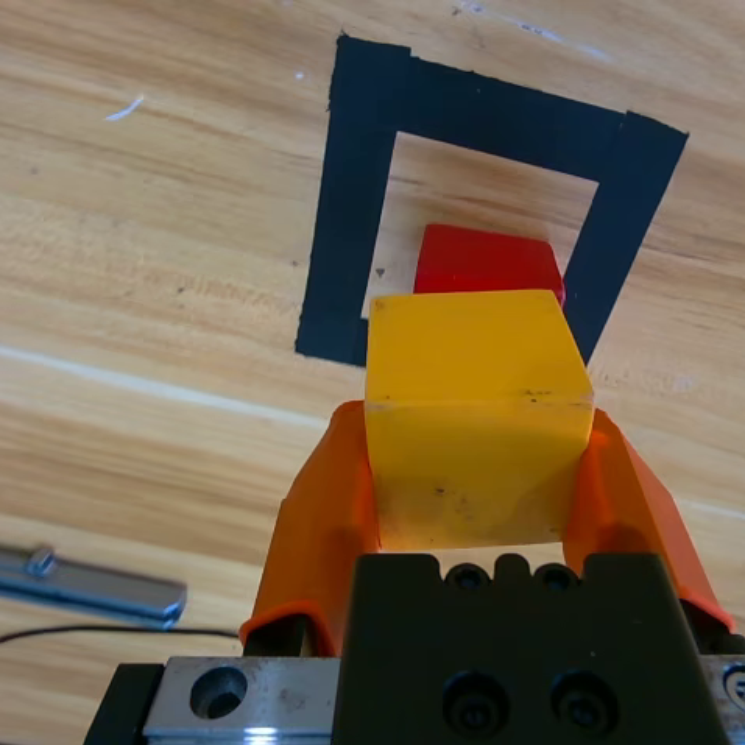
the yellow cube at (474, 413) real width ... 4.2 centimetres
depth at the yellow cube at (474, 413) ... 11.2 centimetres
